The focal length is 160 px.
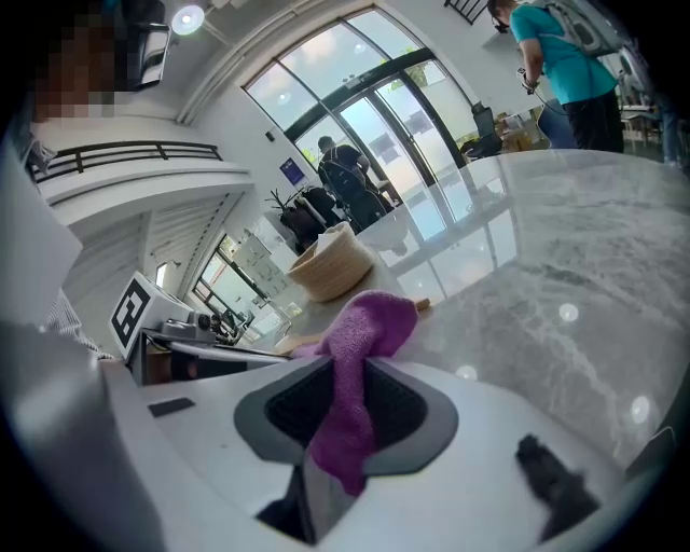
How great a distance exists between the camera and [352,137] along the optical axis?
2605 mm

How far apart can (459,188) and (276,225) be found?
3.090m

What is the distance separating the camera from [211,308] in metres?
4.593

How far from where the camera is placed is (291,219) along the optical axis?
7.786ft

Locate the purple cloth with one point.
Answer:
(371,322)

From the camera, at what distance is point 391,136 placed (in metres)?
2.549

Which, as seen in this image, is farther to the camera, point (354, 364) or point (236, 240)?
point (236, 240)

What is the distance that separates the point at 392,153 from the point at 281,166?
7.167 feet

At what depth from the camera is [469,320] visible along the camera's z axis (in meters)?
0.123

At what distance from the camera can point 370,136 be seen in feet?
8.503

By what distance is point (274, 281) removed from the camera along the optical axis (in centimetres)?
339.0

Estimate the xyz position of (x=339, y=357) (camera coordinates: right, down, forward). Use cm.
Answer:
(-0.6, 5.2, 9.7)

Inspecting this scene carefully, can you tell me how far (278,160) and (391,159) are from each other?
221.6cm

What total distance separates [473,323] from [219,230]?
186.55 inches

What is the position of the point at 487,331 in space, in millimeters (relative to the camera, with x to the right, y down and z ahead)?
(114, 45, 105)

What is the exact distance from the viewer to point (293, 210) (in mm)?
2453

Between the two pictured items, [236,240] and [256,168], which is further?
[236,240]

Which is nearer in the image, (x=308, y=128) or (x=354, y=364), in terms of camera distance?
(x=354, y=364)
